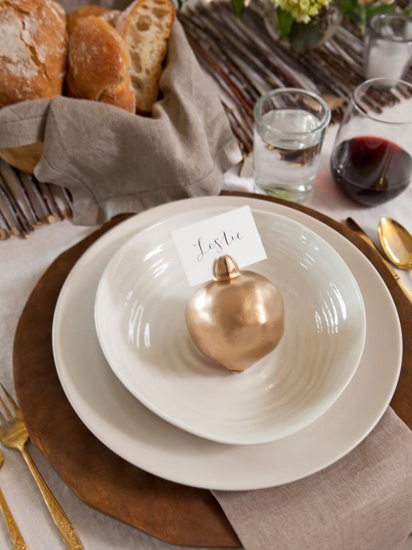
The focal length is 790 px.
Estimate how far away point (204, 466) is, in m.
0.559
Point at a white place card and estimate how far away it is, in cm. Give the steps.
Position in the image: (218, 243)
Edges: (180, 257), (257, 229)
Size in the image = sqrt((257 - 180)^2 + (257 - 229)^2) = 82 px
True size: about 6.4 cm
Depth = focal length * true size / size in the image = 790 * 6.4 / 82 = 61.7 cm
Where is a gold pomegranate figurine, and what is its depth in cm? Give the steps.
Position in the image: (235, 316)
Edges: (230, 256), (239, 371)
Size in the image = sqrt((239 - 230)^2 + (371 - 256)^2) = 115 px
True size: about 8.7 cm
Depth = focal length * true size / size in the image = 790 * 8.7 / 115 = 59.8 cm
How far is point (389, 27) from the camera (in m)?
0.927
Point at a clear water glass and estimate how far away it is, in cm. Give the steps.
Position in the image: (288, 142)
Edges: (281, 197), (295, 89)
Size in the image = sqrt((295 - 281)^2 + (197 - 89)^2) = 109 px
True size: about 10.8 cm
Depth = focal length * true size / size in the image = 790 * 10.8 / 109 = 78.3 cm
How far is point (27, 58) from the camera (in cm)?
71.2
